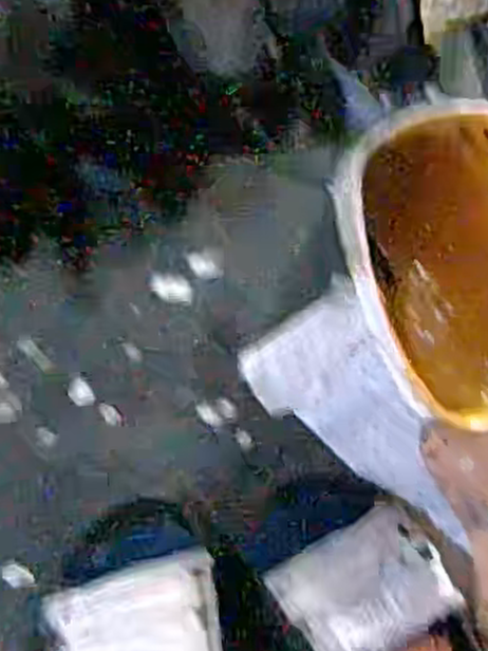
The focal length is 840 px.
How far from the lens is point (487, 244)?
1.791 ft

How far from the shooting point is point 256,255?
0.571m

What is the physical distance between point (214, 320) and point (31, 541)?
194 millimetres

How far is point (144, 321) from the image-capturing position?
579 millimetres

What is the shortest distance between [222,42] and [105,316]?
195 millimetres

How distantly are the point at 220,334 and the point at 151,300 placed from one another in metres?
0.052

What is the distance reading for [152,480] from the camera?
0.575m

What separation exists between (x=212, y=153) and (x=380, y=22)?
13.6cm

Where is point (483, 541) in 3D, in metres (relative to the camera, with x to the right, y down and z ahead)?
(0.169, 0.153, 0.577)

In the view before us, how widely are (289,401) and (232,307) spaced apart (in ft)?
0.247

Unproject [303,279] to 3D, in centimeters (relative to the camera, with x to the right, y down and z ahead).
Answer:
(4.1, -3.1, 57.0)

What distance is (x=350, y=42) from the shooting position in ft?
1.769

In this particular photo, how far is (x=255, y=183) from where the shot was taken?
56.4 cm

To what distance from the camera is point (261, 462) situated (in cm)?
57.0

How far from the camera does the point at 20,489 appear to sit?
22.57 inches

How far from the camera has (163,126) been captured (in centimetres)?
55.6

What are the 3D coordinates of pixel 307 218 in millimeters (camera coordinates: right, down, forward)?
(43, -72, 566)

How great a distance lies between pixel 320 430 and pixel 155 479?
0.118m
